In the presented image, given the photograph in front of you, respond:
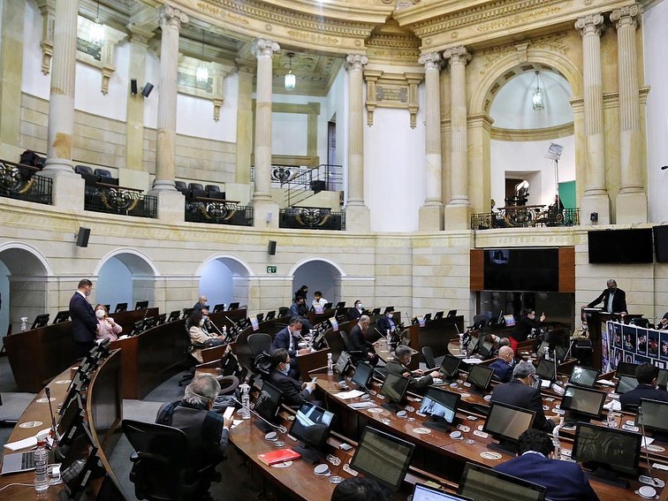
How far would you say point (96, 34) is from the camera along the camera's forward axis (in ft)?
56.4

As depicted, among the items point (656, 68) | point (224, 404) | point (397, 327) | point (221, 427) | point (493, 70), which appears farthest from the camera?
point (493, 70)

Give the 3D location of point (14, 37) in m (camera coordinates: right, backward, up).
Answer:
(-9.58, -15.61, 6.38)

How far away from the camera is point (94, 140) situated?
60.2 feet

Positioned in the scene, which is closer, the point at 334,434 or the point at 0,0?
the point at 334,434

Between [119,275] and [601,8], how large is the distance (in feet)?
59.9

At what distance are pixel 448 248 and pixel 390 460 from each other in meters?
16.0

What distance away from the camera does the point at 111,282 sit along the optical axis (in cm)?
1745

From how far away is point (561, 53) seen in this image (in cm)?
1894

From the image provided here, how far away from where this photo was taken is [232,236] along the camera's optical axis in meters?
17.6

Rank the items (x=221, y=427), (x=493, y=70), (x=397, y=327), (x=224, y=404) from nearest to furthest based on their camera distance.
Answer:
1. (x=221, y=427)
2. (x=224, y=404)
3. (x=397, y=327)
4. (x=493, y=70)

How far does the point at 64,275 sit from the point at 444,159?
14105 millimetres

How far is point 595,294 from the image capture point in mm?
16832

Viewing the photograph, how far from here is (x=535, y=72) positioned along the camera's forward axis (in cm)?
2174

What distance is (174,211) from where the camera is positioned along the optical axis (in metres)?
16.2

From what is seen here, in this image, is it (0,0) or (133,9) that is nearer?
(0,0)

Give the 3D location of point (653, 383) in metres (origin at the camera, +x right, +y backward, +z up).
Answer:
(4.15, -6.90, -1.73)

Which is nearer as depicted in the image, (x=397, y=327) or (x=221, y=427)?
(x=221, y=427)

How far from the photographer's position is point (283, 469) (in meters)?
4.36

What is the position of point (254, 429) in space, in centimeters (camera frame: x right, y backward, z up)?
(-83, -542, -185)

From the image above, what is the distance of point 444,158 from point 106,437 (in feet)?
56.1

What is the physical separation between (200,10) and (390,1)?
7.73m

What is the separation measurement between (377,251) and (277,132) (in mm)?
8584
